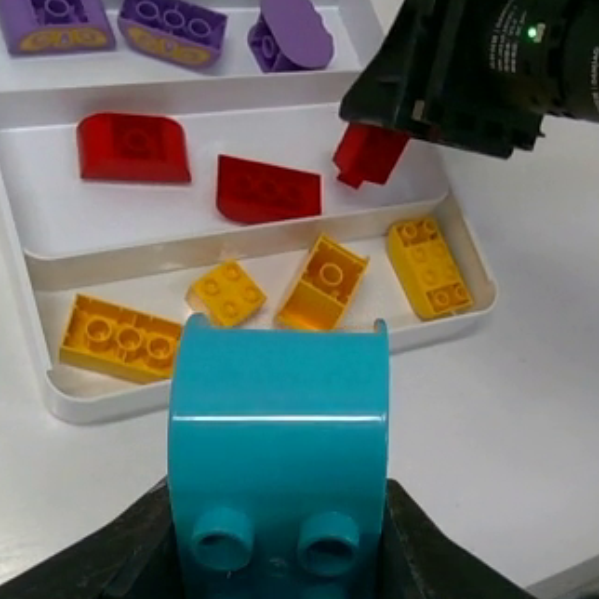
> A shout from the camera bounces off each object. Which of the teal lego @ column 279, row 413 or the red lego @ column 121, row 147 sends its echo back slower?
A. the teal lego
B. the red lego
B
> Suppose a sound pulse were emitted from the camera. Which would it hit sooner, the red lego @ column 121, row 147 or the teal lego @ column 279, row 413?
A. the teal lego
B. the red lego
A
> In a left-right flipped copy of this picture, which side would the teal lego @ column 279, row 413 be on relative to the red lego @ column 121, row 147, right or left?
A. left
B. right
A
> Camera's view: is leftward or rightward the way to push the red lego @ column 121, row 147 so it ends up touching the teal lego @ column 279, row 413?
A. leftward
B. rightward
B
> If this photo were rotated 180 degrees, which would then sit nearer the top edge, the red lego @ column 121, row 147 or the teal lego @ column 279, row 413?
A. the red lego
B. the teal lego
B
